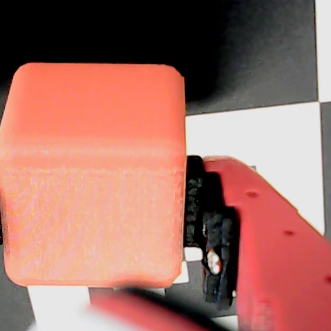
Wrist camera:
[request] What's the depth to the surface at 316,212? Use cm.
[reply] Somewhere near 8.4 centimeters.
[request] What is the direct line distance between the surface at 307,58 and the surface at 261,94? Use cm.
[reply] Straight line: 1.0 centimeters.
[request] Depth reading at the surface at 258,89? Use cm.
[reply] The camera is 7.5 centimeters from the surface at 258,89.
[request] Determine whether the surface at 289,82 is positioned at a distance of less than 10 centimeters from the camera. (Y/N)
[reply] Y
